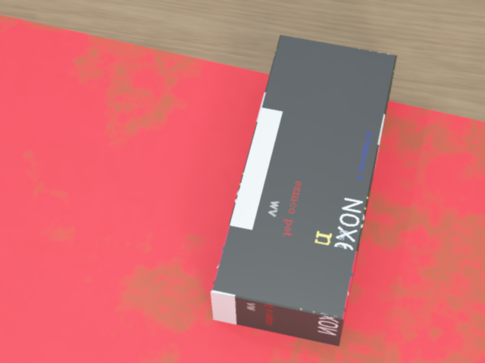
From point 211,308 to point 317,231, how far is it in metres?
0.073

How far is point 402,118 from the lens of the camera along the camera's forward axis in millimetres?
636

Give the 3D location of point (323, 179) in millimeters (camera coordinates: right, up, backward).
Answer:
(43, 1, -573)

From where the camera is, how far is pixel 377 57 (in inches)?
24.06

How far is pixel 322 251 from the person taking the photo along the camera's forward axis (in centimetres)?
55.2

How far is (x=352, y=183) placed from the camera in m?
0.571

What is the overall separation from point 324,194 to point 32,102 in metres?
0.193

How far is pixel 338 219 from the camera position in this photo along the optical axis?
56.1 cm

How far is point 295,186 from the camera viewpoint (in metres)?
0.571

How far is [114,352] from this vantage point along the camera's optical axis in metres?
0.567

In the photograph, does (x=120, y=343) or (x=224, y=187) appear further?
(x=224, y=187)

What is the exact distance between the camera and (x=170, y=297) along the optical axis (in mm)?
582

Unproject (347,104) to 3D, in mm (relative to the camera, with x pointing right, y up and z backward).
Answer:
(58, 42, -596)

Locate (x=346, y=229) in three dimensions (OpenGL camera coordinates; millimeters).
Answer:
(54, -25, -558)

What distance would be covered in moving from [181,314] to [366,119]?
0.146 m

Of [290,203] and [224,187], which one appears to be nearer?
[290,203]

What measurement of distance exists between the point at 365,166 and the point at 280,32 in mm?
135

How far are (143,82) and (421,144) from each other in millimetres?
169

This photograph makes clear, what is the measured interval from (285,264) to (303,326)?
0.111 feet

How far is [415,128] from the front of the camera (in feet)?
2.075

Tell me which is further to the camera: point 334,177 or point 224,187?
point 224,187
